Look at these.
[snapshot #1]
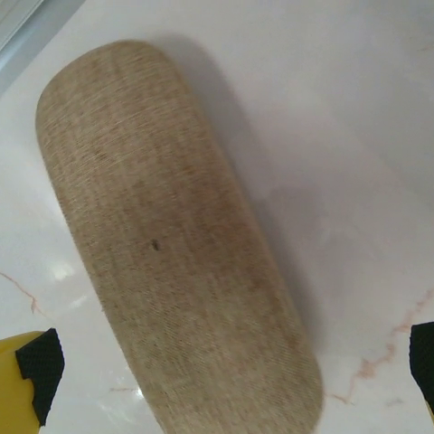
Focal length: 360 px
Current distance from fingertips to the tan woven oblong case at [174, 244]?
1.6 in
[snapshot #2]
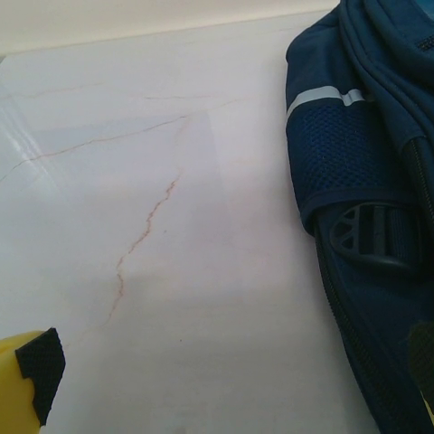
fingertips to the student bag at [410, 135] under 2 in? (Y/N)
N
